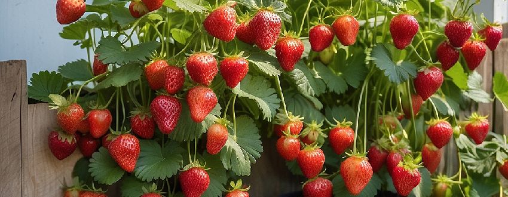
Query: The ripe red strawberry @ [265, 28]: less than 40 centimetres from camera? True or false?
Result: False.
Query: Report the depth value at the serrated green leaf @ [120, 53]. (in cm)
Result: I'd estimate 83.5 centimetres.
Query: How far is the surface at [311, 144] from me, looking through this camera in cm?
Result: 89.9 centimetres or so.
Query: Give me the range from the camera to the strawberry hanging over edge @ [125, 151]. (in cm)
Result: Close to 81.8 centimetres.
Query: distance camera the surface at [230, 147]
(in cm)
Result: I'd say 84.5 centimetres.
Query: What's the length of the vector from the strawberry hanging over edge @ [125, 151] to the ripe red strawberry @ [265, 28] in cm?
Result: I get 17.5 centimetres.
